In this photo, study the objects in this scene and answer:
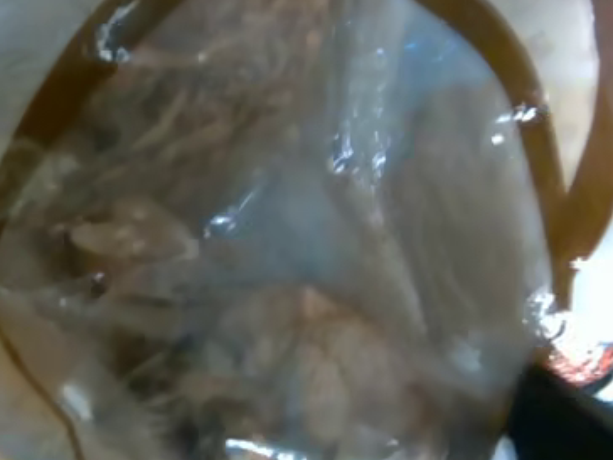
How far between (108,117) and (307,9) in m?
0.032

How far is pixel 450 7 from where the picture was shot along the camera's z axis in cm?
8.0

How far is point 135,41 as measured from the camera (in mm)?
74

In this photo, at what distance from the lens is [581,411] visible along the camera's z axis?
0.082m

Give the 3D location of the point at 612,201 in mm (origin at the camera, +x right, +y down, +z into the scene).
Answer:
(50, -5, 95)

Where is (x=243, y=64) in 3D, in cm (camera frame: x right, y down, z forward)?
(-0.9, -2.3, 7.7)

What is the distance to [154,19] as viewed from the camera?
0.241ft

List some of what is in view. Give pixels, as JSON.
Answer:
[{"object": "clear-windowed snack bag", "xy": [270, 219]}]

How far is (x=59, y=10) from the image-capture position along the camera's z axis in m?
0.071

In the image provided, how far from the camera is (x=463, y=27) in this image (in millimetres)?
81

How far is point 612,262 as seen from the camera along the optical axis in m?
0.099

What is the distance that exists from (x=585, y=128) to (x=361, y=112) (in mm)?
37

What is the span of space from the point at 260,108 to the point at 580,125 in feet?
0.165

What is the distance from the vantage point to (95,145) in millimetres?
78

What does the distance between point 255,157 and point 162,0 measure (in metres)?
0.025
